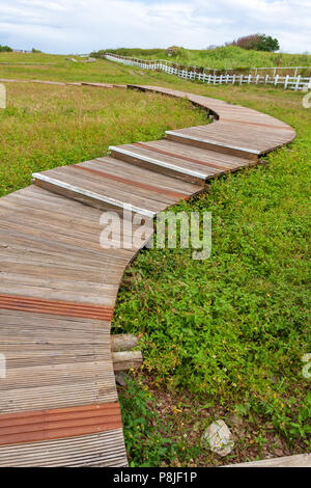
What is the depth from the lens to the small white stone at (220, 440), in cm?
274.4
